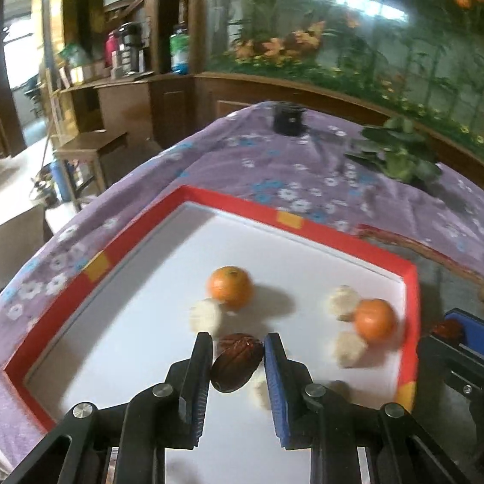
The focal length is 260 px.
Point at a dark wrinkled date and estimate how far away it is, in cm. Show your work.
Pixel: (240, 357)
Edge pixels: (216, 358), (256, 369)
Size in the image = √((256 − 216)² + (369 − 358)²) = 41 px
Physical size ≈ 1.9 cm
Distance from the camera = focal length × physical size ÷ size in the image = 260 × 1.9 ÷ 41 = 12.0 cm
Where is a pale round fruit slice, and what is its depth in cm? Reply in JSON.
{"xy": [343, 301], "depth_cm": 19.7}
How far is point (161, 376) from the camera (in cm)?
16.9
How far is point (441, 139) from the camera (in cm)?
87.7
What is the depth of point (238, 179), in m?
0.34
